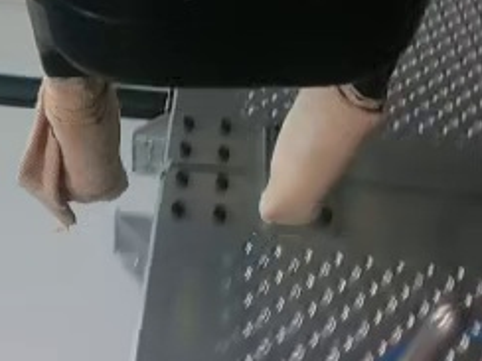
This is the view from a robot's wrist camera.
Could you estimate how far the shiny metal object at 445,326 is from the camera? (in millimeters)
about 200 millimetres
